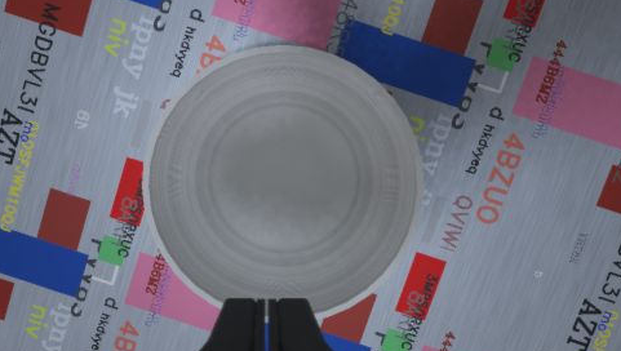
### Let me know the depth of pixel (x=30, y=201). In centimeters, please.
Measured from the camera, pixel (x=30, y=201) is 32.6 centimetres away.

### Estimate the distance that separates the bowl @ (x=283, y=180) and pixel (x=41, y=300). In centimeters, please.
Pixel (x=41, y=300) lies at a distance from the bowl @ (x=283, y=180) of about 14.3 centimetres.

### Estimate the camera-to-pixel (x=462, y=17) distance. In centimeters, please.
Pixel (x=462, y=17) appears at a camera distance of 31.7 centimetres.

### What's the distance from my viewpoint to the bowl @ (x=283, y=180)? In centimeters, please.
The bowl @ (x=283, y=180) appears at a camera distance of 32.2 centimetres.

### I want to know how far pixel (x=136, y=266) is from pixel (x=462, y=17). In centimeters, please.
The distance separating pixel (x=136, y=266) and pixel (x=462, y=17) is roughly 20.5 centimetres.

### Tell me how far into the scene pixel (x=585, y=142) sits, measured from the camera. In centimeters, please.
In camera coordinates, pixel (x=585, y=142) has a depth of 32.6 centimetres.

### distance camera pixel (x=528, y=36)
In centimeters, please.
Relative to the camera, pixel (x=528, y=36) sits at a depth of 31.9 centimetres.

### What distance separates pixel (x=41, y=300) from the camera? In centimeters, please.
Measured from the camera, pixel (x=41, y=300) is 33.3 centimetres away.

